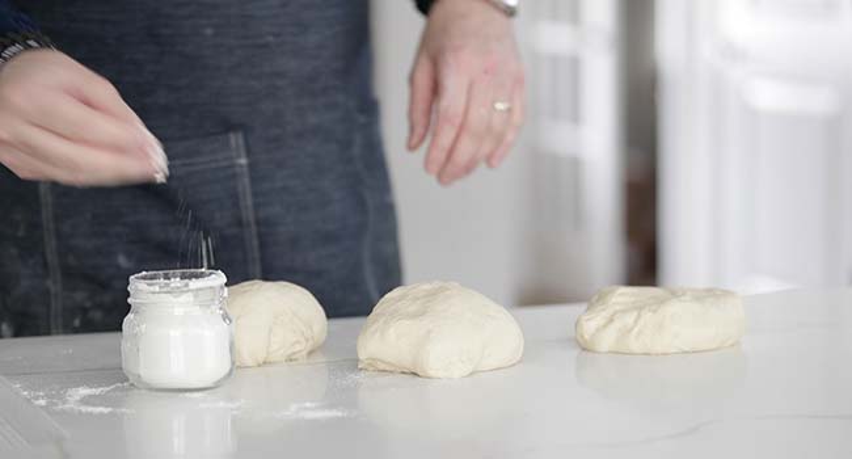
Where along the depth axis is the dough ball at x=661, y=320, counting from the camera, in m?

1.6

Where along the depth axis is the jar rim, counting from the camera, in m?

1.5

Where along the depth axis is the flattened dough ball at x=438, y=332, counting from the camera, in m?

1.6

